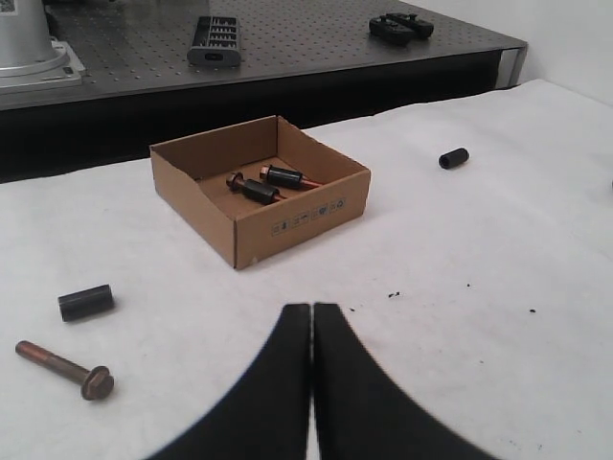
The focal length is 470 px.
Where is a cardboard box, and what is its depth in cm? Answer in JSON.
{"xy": [297, 216], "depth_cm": 39.8}
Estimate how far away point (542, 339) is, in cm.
34.3
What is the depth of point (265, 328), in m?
0.330
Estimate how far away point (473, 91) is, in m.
0.827
